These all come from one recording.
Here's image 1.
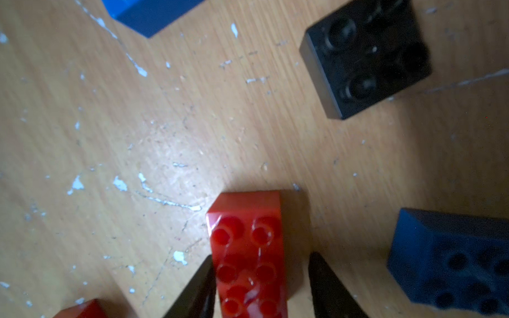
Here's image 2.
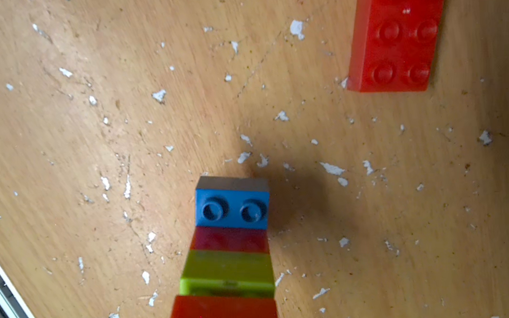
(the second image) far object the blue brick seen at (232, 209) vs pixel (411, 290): Pixel (411, 290).
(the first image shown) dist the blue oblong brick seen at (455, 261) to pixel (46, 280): 218 millimetres.
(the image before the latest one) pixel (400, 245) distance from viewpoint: 86 millimetres.
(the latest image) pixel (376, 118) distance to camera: 188 millimetres.
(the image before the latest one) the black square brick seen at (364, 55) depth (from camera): 59 millimetres.
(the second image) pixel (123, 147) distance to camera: 182 millimetres.
